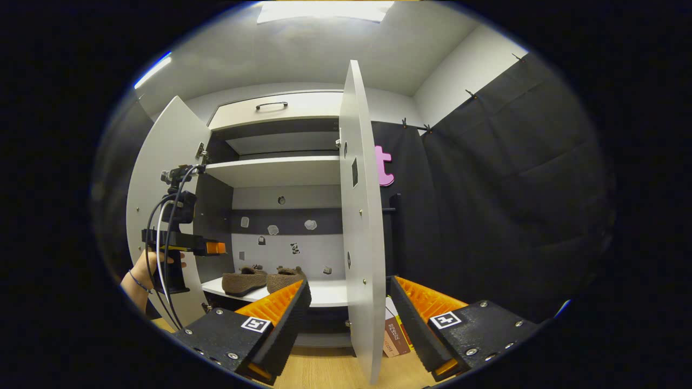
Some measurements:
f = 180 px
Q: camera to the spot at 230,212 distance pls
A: 65.8 centimeters
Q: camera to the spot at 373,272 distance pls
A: 16.9 centimeters
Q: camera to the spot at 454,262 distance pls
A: 79.6 centimeters
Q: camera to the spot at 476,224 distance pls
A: 72.2 centimeters
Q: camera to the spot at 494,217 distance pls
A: 61.5 centimeters
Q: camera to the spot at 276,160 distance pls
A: 48.1 centimeters
